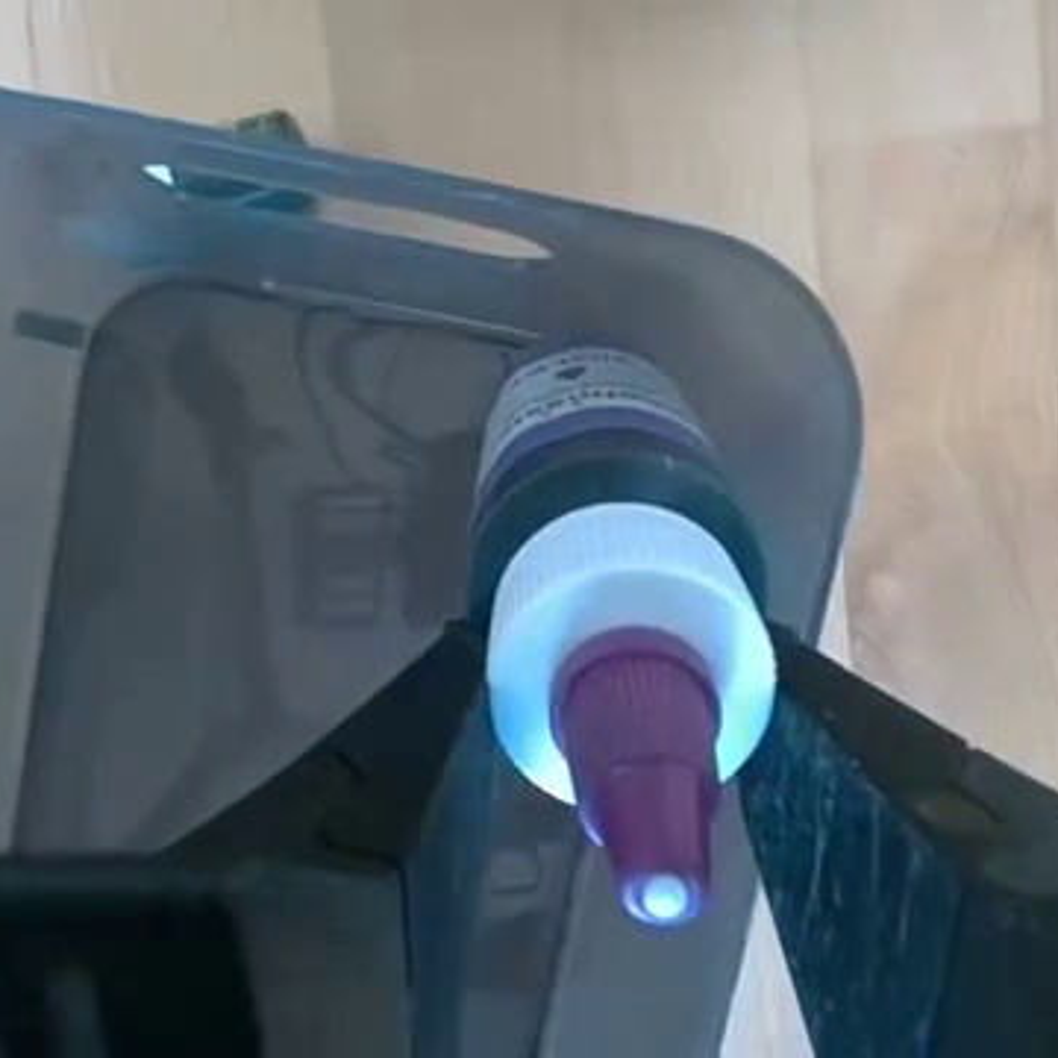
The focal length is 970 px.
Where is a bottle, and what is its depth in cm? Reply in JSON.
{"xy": [615, 568], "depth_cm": 8.9}
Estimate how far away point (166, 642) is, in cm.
19.6
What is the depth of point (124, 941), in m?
0.036
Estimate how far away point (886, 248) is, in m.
0.189
